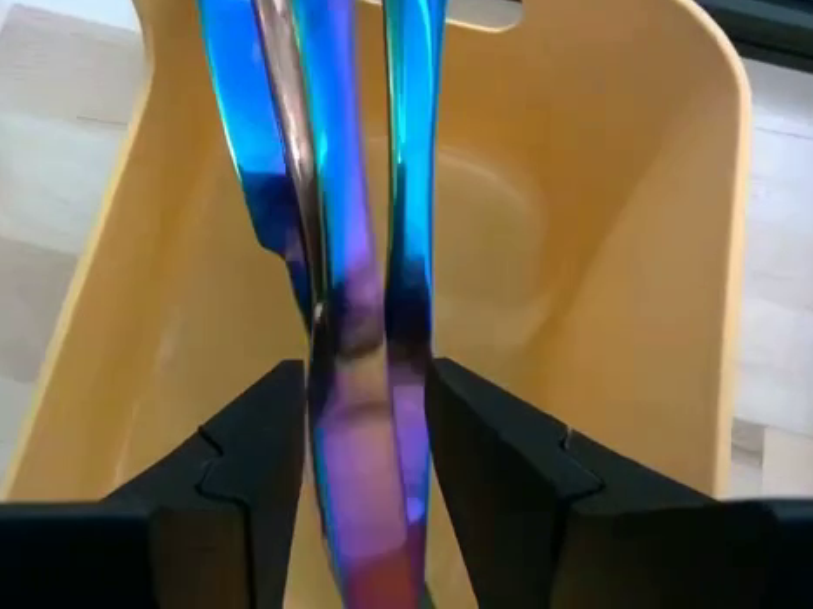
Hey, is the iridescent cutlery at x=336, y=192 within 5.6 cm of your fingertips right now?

yes

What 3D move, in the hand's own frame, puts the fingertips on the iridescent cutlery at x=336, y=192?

left: 0.9 cm; up: 3.7 cm; forward: 0.5 cm

